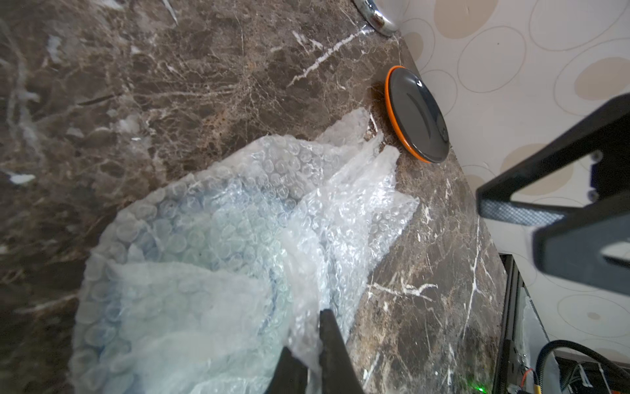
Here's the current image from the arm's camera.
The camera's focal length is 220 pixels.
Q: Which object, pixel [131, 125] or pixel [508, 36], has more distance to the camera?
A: pixel [508, 36]
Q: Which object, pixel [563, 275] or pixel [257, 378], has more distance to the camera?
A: pixel [257, 378]
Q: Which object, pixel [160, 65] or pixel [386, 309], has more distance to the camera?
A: pixel [386, 309]
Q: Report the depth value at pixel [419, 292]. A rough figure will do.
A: approximately 0.28 metres
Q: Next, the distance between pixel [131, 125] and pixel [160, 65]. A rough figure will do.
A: approximately 0.05 metres
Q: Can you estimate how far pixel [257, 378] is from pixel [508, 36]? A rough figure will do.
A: approximately 0.60 metres
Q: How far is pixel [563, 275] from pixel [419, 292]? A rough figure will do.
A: approximately 0.22 metres
